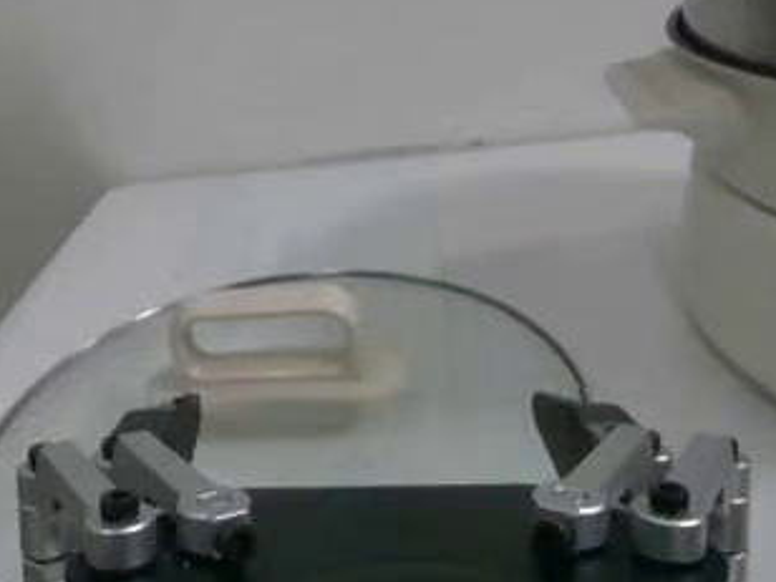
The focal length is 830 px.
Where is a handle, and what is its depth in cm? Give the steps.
Position in the image: (673, 99)
Opposite edges: (655, 128), (697, 71)
Size in pixels = sqrt((697 - 655)^2 + (128 - 71)^2) = 71 px
Real size ≈ 2.9 cm
Distance from the camera = focal length * real size / size in pixels = 830 * 2.9 / 71 = 33.9 cm
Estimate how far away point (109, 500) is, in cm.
15.9
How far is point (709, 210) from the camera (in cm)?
36.6
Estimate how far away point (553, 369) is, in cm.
40.1
